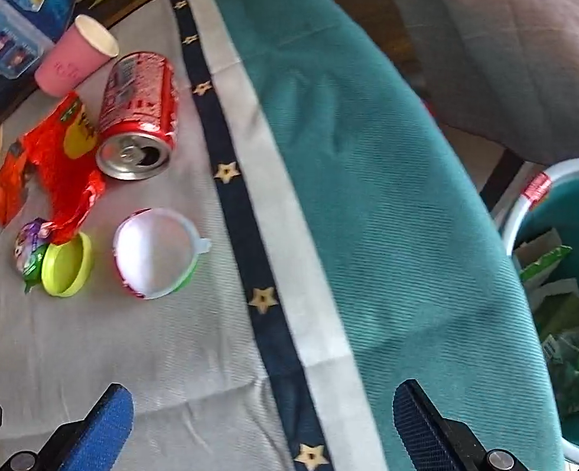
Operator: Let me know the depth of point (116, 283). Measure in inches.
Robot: 9.1 inches
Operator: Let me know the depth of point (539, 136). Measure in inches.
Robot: 12.1 inches
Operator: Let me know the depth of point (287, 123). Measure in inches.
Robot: 9.3 inches
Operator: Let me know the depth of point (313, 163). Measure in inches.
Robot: 8.6 inches
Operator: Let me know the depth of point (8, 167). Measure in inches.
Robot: 11.1 inches
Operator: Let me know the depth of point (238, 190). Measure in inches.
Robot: 8.9 inches
